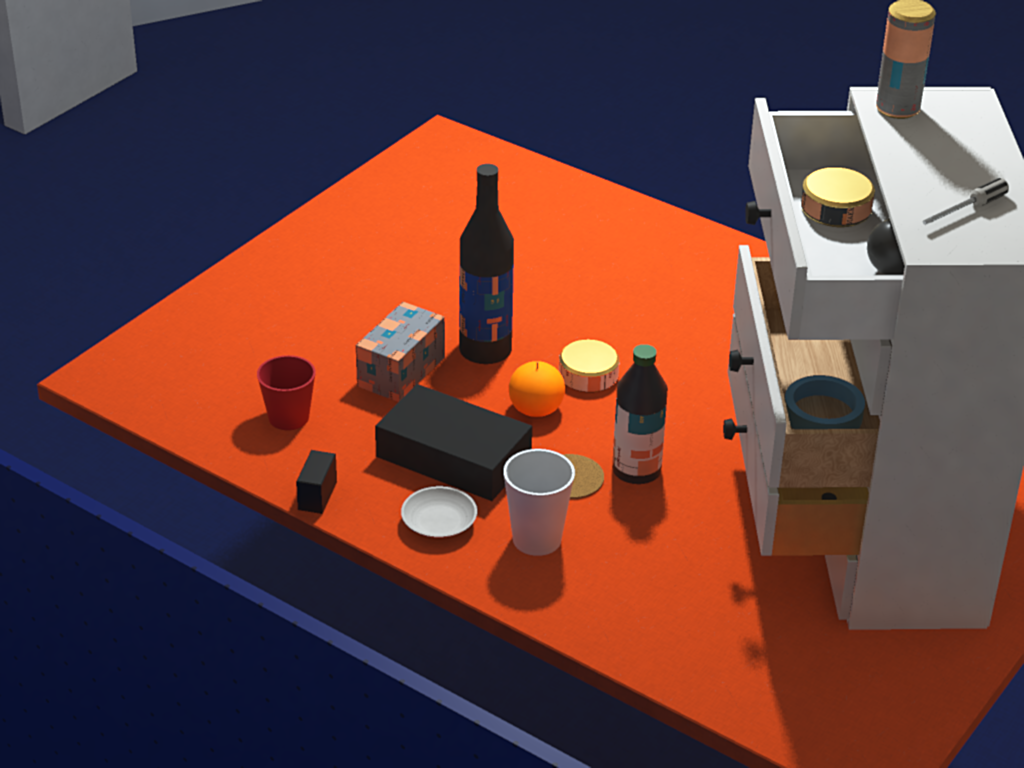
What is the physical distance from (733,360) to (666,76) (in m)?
3.068

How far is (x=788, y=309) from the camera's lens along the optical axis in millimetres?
2299

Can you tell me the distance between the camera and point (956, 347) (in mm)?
2305

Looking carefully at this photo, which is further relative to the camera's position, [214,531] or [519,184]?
[214,531]

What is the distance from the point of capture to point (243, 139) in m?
5.211

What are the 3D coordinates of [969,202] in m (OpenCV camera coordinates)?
(0.505, -0.200, 2.314)

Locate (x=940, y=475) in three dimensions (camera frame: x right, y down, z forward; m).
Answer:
(0.494, 0.106, 2.418)

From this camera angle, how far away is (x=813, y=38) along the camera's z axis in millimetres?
5675

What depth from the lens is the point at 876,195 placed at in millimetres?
2538

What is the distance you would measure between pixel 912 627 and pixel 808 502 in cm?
24.0

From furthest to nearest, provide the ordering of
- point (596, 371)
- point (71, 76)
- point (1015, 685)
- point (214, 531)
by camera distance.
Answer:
point (71, 76) > point (214, 531) > point (1015, 685) > point (596, 371)

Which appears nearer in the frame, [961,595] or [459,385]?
[961,595]

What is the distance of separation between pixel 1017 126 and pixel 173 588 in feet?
11.262

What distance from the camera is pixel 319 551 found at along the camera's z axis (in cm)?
401.6

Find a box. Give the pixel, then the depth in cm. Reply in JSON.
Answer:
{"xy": [400, 351], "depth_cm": 287.8}

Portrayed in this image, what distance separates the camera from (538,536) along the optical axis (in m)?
2.637

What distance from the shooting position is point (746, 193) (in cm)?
505.1

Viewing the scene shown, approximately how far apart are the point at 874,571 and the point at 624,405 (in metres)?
0.402

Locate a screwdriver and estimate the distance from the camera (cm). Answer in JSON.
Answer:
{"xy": [976, 198], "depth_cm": 231.9}
